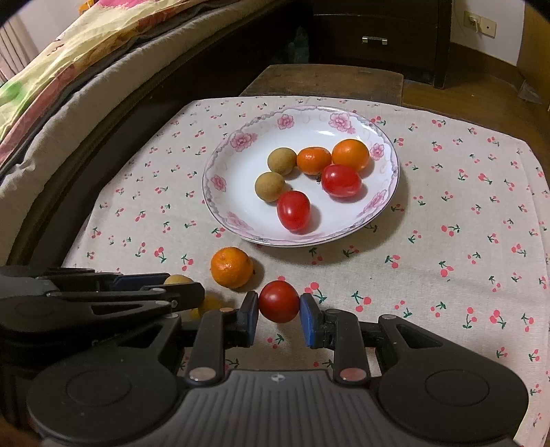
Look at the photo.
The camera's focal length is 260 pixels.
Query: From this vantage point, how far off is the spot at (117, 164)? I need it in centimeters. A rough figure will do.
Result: From where the picture was taken, the spot at (117, 164) is about 33 centimeters away.
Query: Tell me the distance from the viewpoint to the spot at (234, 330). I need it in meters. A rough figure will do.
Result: From the lens, the spot at (234, 330) is about 0.10 meters away.
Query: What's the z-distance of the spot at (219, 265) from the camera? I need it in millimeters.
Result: From where the picture was taken, the spot at (219, 265) is about 196 millimeters away.
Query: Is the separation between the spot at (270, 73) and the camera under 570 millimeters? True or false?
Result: true
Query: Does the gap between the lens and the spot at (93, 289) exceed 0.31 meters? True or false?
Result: false
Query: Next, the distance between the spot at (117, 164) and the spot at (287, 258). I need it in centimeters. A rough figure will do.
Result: distance from the spot at (117, 164) to the spot at (287, 258) is roughly 31 centimeters
